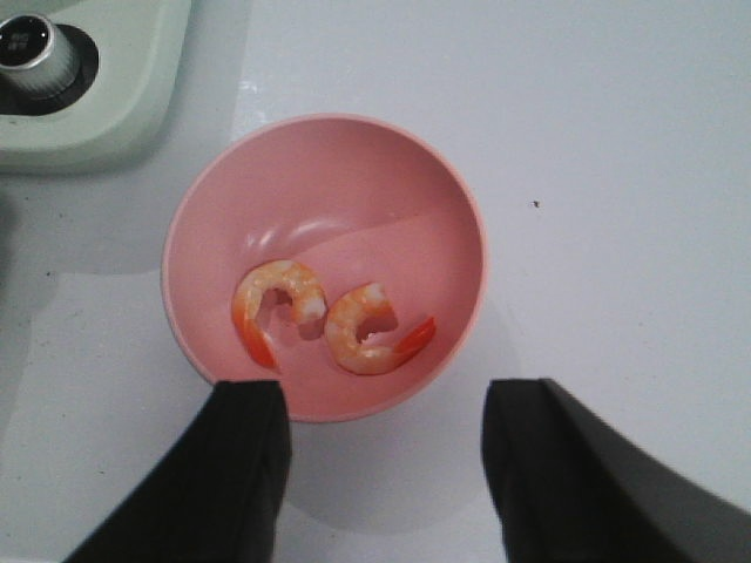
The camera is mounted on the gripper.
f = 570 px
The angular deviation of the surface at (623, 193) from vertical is 90 degrees.
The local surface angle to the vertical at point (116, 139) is 2 degrees.
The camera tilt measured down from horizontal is 72 degrees.
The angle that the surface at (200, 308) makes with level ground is 74 degrees.
